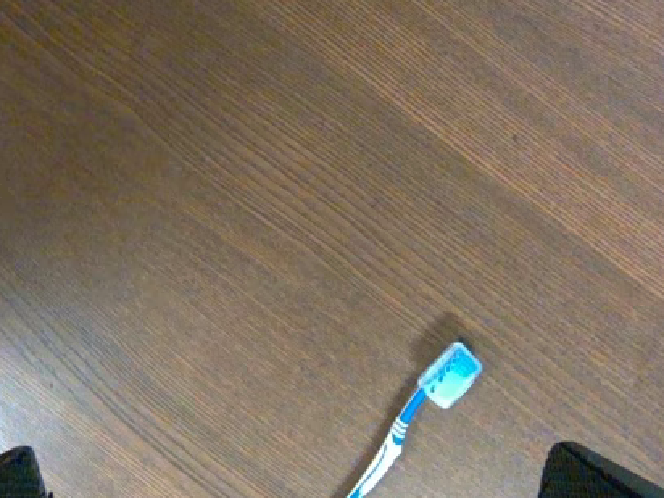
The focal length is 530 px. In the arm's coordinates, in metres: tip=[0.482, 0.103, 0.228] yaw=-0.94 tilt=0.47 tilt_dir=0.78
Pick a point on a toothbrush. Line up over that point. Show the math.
Toothbrush: pixel (447, 377)
Spot straight below the gripper: (325, 344)
Gap right in the image ≈ 0.074 m
Gap up in the image ≈ -0.018 m
Image right, in the arm's axes = (cos(yaw), sin(yaw)) = (cos(-0.94), sin(-0.94)) = (0.590, -0.808)
Image up, in the arm's axes = (-sin(yaw), cos(yaw)) = (0.808, 0.590)
Move = gap right * image right + gap up * image up = 0.074 * (0.590, -0.808) + (-0.018) * (0.808, 0.590) = (0.029, -0.070) m
New position = tip + move = (0.482, 0.103) + (0.029, -0.070) = (0.511, 0.033) m
Length of the move = sqrt(0.029^2 + (-0.070)^2) = 0.076 m
Lined up before moving (within 0.02 m)? 0.076 >= 0.02, so no
